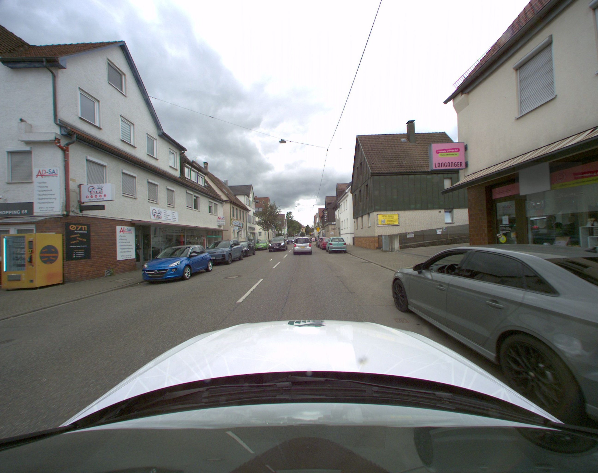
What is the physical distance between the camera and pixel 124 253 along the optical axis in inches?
459

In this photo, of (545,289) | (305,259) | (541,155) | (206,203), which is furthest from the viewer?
(206,203)

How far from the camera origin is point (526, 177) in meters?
6.50

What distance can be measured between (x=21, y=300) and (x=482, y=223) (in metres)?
15.0

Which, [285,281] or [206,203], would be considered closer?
[285,281]

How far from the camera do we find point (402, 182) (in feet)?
66.6

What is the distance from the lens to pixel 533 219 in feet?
26.3

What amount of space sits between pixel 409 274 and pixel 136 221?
44.8 feet

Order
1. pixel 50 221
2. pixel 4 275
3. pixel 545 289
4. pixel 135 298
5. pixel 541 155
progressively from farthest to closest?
pixel 50 221
pixel 4 275
pixel 135 298
pixel 541 155
pixel 545 289

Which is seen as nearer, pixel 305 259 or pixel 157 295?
pixel 157 295

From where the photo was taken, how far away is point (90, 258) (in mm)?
9804

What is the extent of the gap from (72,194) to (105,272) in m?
3.63

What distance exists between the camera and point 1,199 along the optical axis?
8.83 meters

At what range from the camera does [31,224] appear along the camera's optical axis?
28.8ft

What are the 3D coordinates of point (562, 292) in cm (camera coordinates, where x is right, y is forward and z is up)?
(216, 187, -47)

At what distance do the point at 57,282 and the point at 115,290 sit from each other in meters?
2.47

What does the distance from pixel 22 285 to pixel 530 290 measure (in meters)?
13.3

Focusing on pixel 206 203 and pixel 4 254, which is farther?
pixel 206 203

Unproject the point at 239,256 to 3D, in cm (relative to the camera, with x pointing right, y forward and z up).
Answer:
(-488, 1723, -163)

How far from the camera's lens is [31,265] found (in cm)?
784

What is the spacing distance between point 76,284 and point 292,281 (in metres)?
8.62

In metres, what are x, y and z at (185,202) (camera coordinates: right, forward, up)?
(-9.41, 17.90, 2.55)

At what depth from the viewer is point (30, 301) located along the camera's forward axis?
21.1 feet
